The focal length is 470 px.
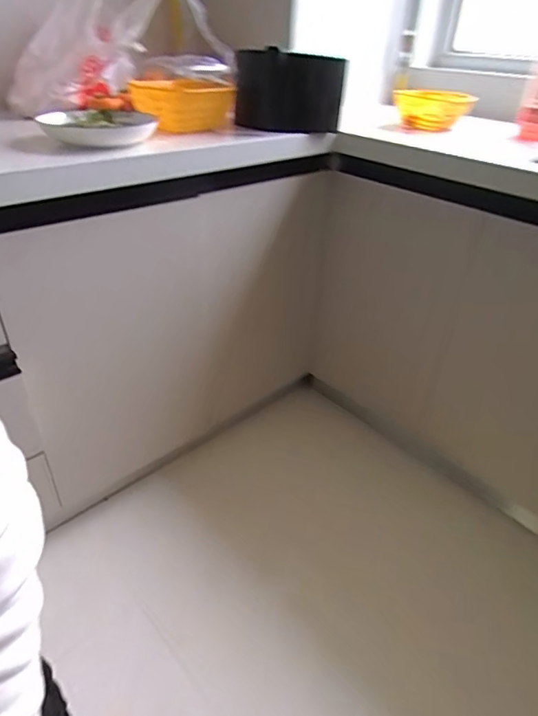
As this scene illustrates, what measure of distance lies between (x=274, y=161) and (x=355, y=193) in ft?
0.878

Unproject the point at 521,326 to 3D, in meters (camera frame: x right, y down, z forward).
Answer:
(0.599, -0.076, 1.102)

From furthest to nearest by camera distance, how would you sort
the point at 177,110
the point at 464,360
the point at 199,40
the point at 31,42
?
the point at 464,360 > the point at 199,40 > the point at 31,42 > the point at 177,110

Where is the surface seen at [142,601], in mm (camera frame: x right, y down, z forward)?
(-280, 541, 1033)

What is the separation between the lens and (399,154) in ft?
3.287

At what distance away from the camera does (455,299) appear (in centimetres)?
119.6

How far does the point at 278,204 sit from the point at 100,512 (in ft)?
2.878

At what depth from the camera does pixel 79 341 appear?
1.076m

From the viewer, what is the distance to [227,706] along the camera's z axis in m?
0.899

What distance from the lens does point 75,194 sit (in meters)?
0.730

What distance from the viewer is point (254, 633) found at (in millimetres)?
1009

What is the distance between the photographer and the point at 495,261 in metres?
1.050

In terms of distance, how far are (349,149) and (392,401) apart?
745 mm

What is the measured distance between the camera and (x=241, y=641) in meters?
0.990

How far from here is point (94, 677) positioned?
0.915m

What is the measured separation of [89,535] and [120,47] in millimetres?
1124

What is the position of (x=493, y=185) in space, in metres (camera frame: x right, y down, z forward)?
(0.429, -0.329, 0.888)

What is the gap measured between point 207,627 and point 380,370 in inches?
34.40

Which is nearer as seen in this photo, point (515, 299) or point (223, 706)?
point (223, 706)

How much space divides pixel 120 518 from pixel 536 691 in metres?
0.920

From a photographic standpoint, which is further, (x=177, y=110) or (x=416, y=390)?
(x=416, y=390)

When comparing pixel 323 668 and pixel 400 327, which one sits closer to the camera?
pixel 323 668

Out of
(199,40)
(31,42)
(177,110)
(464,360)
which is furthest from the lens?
(464,360)
